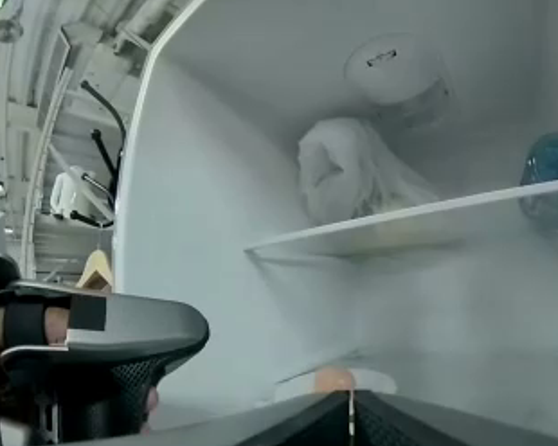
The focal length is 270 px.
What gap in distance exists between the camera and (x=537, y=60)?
0.227 metres

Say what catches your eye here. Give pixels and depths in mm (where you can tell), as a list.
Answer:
- egg (337, 382)
- white bag (351, 169): 382 mm

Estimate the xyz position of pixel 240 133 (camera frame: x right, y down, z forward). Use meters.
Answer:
(-0.057, -0.125, 0.393)

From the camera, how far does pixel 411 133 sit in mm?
423

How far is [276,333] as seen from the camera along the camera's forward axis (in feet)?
1.198

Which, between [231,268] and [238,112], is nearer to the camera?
[231,268]

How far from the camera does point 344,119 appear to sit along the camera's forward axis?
37.8cm

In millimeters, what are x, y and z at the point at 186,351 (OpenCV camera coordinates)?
(-53, 67, 139)

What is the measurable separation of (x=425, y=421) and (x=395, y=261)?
0.461 m

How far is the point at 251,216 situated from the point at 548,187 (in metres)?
0.331

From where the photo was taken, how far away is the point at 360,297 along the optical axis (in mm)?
522

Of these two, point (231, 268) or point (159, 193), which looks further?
point (231, 268)

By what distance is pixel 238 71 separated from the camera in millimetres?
341

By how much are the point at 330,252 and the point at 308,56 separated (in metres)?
0.311

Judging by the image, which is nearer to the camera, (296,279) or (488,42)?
(488,42)

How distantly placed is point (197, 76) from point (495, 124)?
1.525 feet

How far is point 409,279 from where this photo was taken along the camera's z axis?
0.462 m

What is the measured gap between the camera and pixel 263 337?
0.348 meters
